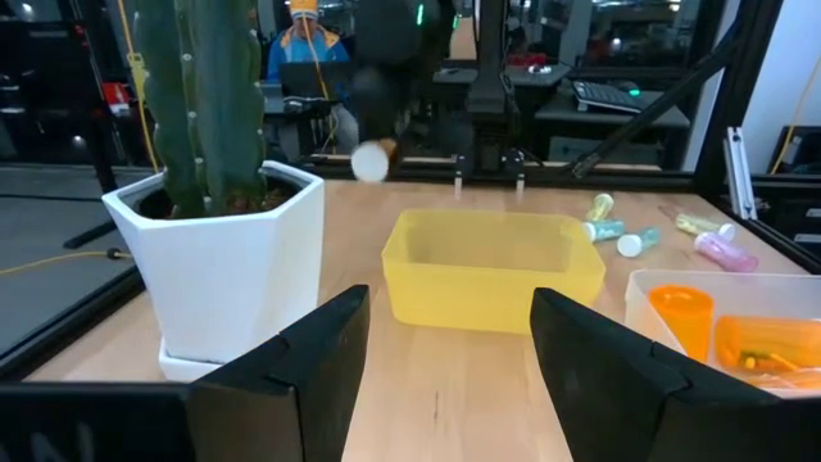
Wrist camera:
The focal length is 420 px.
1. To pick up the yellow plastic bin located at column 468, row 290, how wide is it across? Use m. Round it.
0.18 meters
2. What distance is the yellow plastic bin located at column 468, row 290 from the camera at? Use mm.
351 millimeters
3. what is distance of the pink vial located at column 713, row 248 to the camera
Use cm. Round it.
48 centimeters
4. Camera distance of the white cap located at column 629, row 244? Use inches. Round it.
19 inches
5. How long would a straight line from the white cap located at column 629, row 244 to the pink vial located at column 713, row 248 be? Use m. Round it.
0.10 meters
